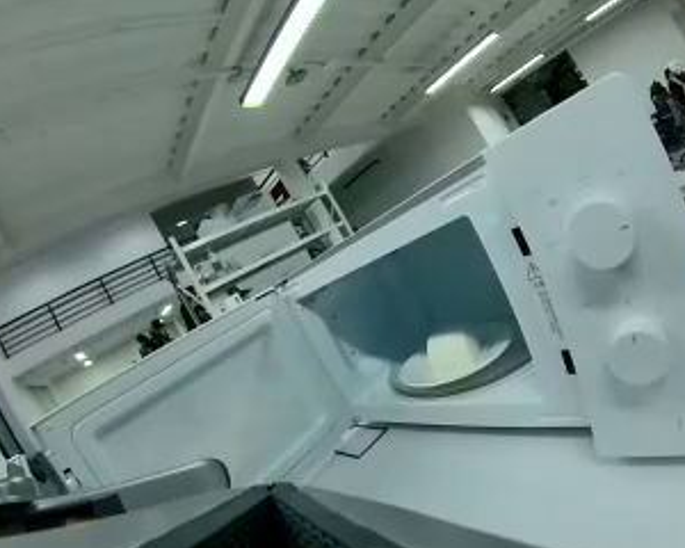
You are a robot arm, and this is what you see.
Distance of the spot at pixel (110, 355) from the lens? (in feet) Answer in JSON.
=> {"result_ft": 11.8}
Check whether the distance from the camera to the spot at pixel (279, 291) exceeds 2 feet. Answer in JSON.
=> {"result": false}
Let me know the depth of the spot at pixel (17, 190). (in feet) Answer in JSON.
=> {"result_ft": 6.5}
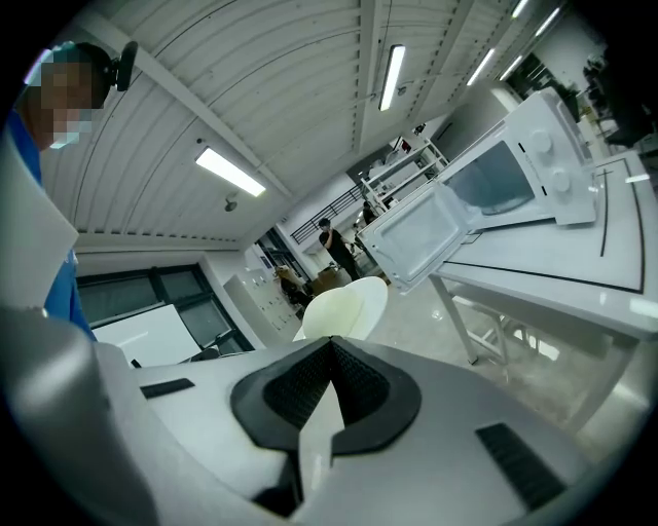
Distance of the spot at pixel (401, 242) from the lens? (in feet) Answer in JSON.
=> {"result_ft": 1.5}
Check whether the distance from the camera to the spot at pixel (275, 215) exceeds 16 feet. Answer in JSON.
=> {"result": false}
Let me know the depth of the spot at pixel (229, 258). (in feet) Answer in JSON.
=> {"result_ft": 10.4}
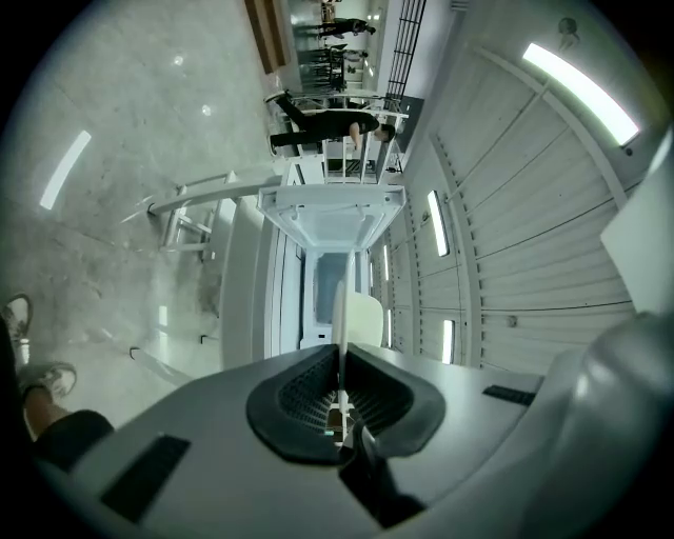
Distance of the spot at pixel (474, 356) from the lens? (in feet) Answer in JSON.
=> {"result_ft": 5.4}
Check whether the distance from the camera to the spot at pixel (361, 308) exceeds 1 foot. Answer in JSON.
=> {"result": false}
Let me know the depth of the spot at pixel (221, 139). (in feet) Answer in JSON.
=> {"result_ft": 2.9}
